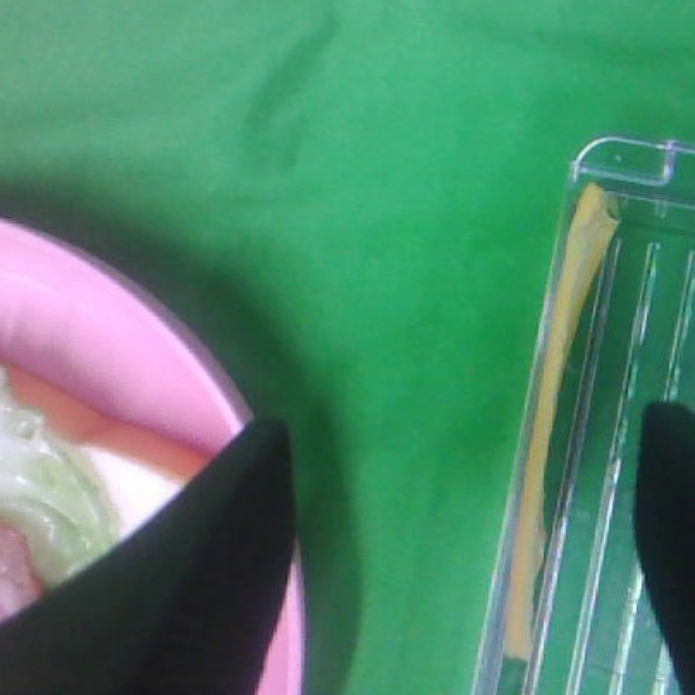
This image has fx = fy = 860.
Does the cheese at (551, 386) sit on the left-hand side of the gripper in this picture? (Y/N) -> N
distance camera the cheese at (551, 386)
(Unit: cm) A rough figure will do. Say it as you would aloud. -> twenty-three centimetres
